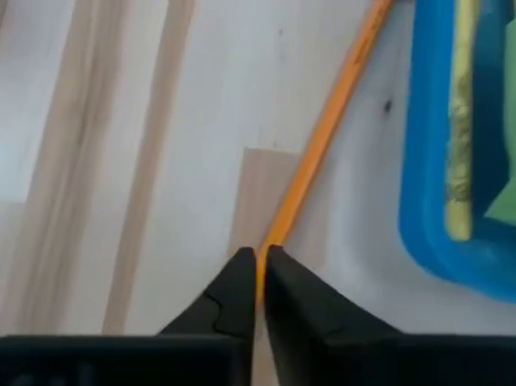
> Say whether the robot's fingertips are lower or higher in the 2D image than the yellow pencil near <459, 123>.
lower
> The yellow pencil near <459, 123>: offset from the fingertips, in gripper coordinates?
2.9 in right, then 1.4 in up, then 1.4 in forward
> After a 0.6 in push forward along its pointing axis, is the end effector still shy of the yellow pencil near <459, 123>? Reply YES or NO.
YES
